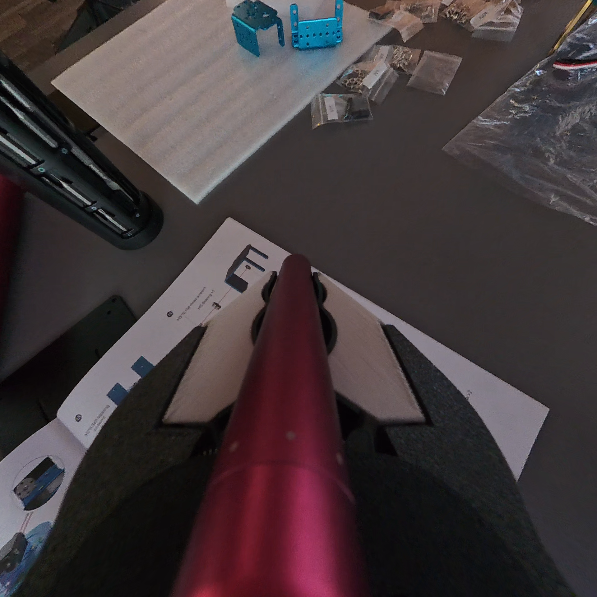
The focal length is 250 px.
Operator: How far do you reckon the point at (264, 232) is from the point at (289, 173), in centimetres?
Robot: ~7 centimetres
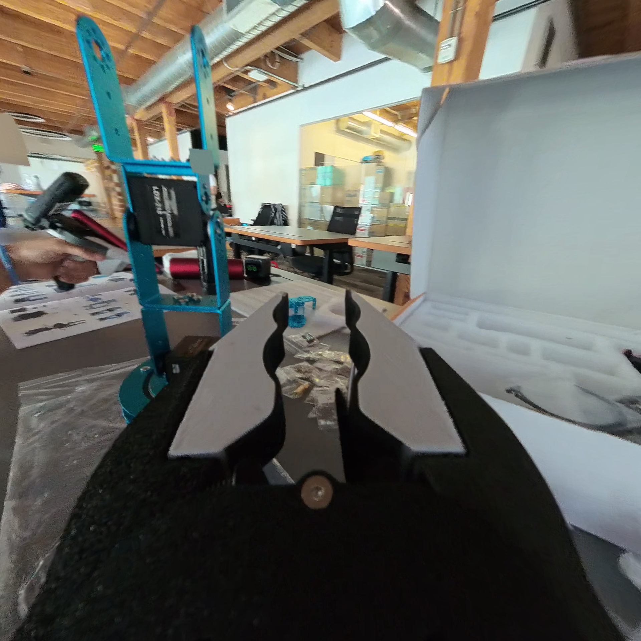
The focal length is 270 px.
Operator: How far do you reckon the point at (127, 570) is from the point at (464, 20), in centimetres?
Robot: ~310 centimetres
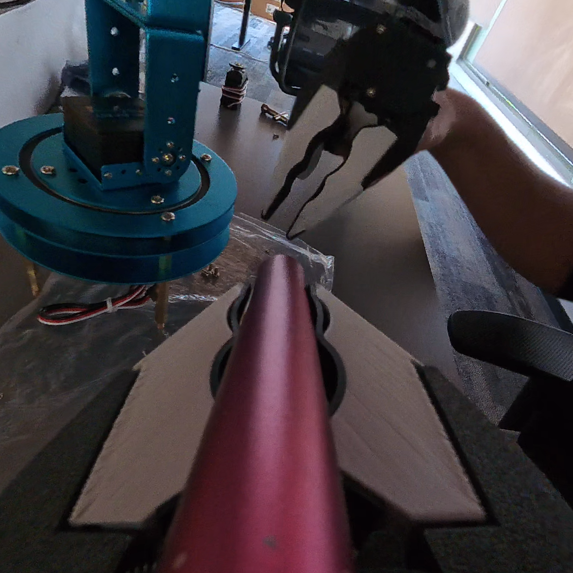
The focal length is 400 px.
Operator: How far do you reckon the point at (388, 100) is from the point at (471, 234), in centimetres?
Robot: ~227 centimetres
